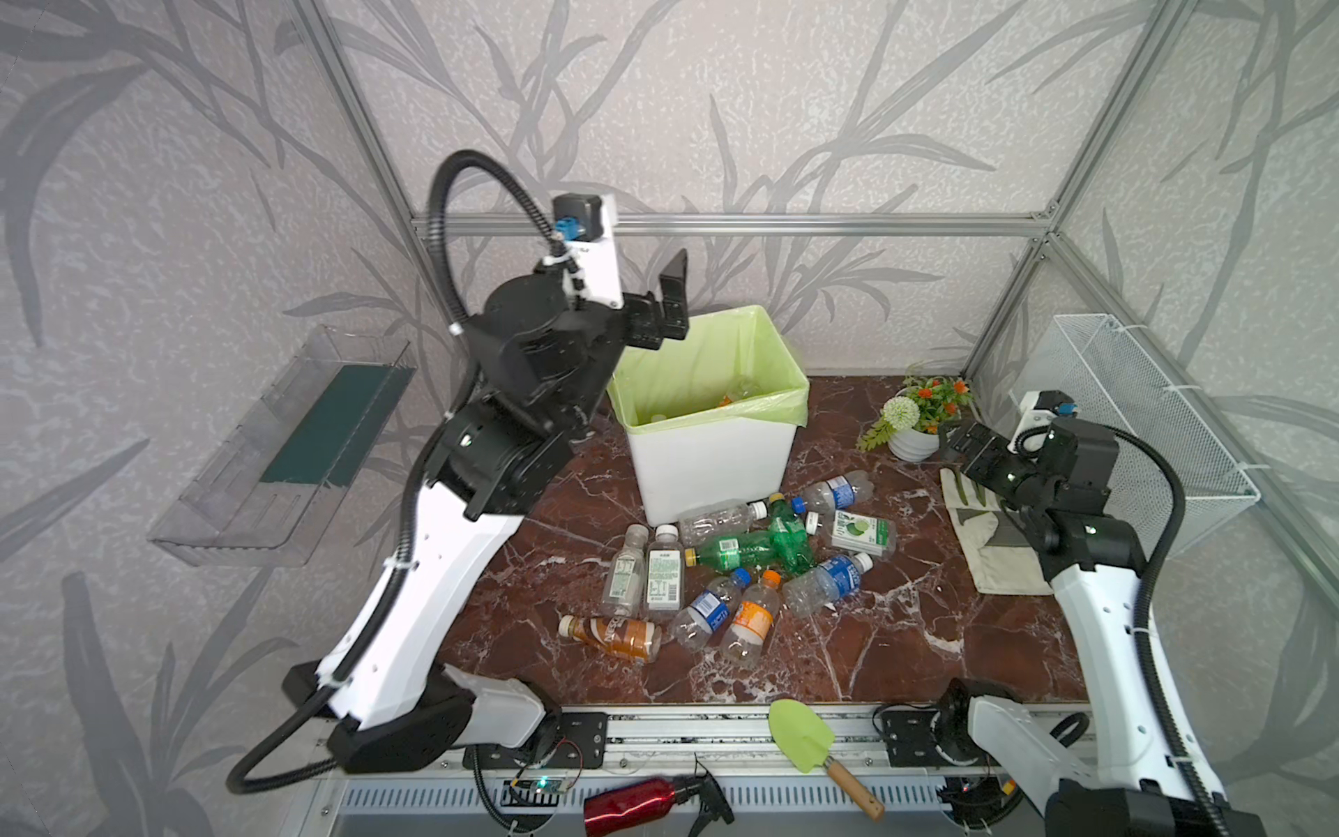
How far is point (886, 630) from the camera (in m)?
0.862
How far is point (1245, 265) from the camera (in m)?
0.652
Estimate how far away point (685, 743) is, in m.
0.762
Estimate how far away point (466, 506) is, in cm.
36.8
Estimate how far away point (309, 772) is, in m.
0.430
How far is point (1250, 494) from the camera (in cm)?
60.5
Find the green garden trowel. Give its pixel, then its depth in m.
(806, 737), 0.755 m
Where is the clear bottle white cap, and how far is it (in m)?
(707, 522), 0.933 m
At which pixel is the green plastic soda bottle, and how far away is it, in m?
(728, 552), 0.887 m
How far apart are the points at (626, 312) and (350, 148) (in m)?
0.718
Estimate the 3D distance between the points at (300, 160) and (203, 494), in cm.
47.8
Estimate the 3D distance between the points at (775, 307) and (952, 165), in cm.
42.3
